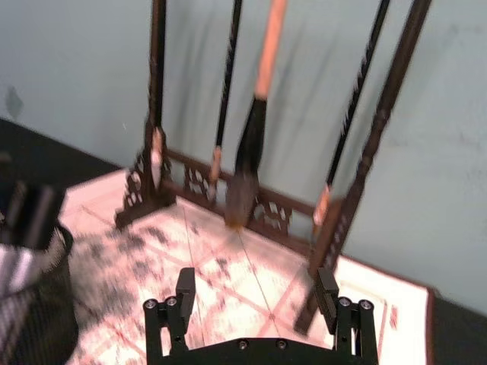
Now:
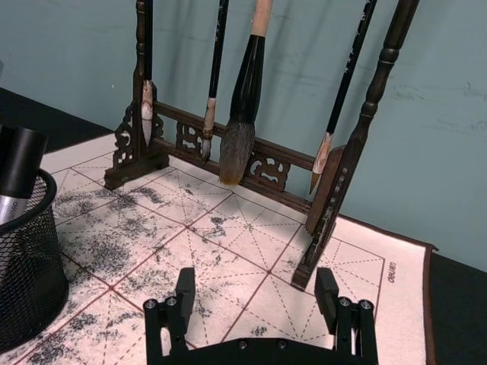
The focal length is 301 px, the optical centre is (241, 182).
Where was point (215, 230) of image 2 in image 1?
[220, 272]
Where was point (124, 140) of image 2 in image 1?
[135, 185]
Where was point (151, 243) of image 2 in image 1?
[158, 286]
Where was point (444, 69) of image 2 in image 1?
[437, 121]
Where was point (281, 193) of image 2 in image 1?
[284, 236]
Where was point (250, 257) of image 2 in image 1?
[254, 301]
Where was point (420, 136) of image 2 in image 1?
[417, 182]
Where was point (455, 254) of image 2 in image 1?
[458, 297]
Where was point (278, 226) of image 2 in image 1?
[281, 269]
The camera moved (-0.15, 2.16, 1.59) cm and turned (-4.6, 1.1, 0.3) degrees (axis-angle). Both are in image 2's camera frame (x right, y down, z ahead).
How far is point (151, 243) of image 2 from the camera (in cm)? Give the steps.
Match in image 1: (158, 286)
Lens distortion: small
With the camera's turn undone = (158, 286) rotated by (4.6, -1.1, -0.3) degrees = (154, 261)
Parallax in y = 261 - 243 = 18 px
Pixels from centre = 261 - 182 = 79 px
Depth = (focal length · move down - pixels from centre · move ahead) / parallax = (301 · 2.16 - 79 · 1.59) / 18 = (650.16 - 125.61) / 18 = 524.55 / 18 = 29.1 cm
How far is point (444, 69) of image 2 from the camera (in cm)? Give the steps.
Match in image 1: (437, 121)
Lens distortion: small
With the camera's turn undone = (437, 121) rotated by (4.6, -1.1, -0.3) degrees = (432, 95)
Parallax in y = 95 - 69 = 26 px
Pixels from centre = 95 - 182 = -87 px
Depth = (focal length · move down - pixels from centre · move ahead) / parallax = (301 · 2.16 - (-87) · 1.59) / 26 = (650.16 - (-138.33)) / 26 = 788.49 / 26 = 30.3 cm
